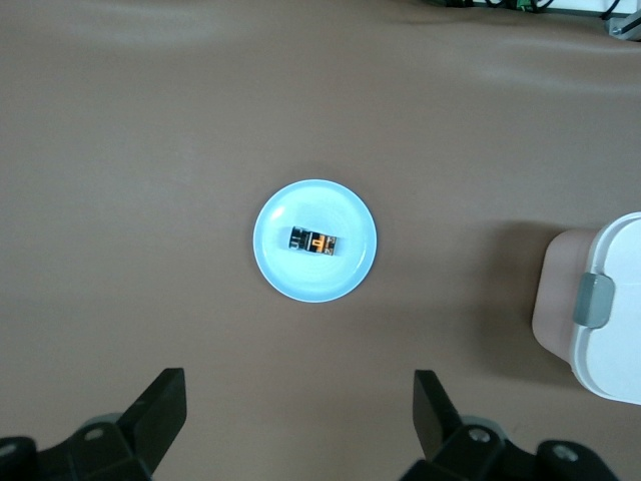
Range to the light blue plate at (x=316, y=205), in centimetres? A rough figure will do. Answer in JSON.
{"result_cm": 60}
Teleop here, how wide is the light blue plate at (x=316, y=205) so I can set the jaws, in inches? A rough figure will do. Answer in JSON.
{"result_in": 7}
